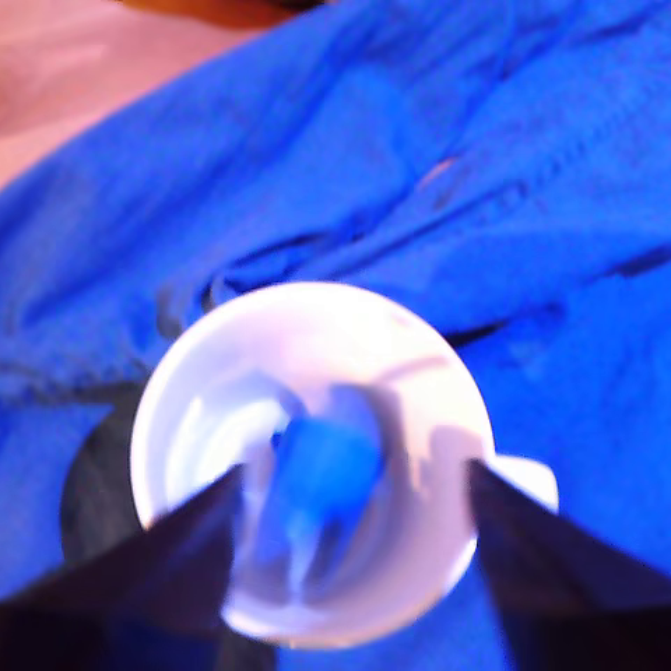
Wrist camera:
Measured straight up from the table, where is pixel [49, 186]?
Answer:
approx. 1.4 in
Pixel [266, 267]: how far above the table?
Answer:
approx. 0.8 in
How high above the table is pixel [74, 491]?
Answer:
approx. 0.0 in
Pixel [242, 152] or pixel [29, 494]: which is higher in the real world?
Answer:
pixel [242, 152]
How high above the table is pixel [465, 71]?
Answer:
approx. 0.6 in
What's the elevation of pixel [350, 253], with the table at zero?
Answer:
approx. 0.8 in
